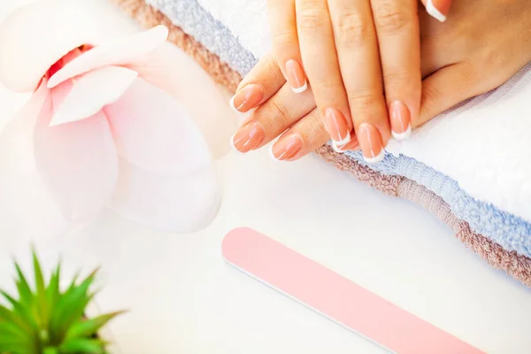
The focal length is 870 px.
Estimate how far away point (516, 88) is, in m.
0.444
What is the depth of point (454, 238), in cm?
47.7
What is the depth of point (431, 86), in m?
0.446
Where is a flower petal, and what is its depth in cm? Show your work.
Location: (75, 162)
Endpoints: (54, 89), (93, 215)
Apparent size = √((93 - 54)² + (215 - 89)²) = 132 px
Physical size ≈ 6.4 cm
Distance from the camera = focal length · physical size / apparent size = 870 · 6.4 / 132 = 42.2 cm
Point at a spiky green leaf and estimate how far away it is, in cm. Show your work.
Location: (71, 307)
Endpoints: (52, 335), (96, 270)
Apparent size = √((96 - 52)² + (335 - 270)²) = 78 px
Physical size ≈ 3.1 cm
Distance from the camera = focal length · physical size / apparent size = 870 · 3.1 / 78 = 34.6 cm
